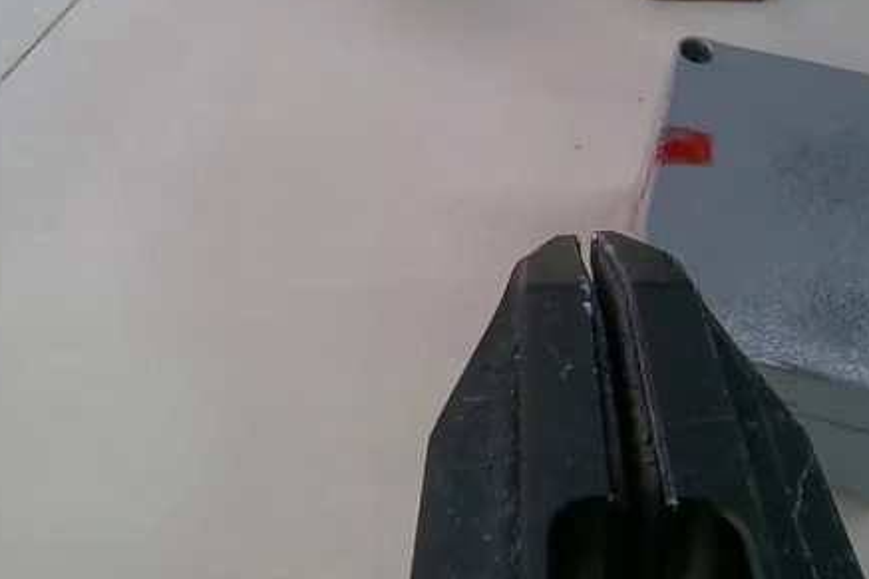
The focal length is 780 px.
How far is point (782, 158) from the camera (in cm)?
14.5
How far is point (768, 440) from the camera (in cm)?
6.3
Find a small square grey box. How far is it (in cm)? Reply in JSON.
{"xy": [832, 203], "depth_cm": 14.0}
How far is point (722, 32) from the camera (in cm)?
23.7
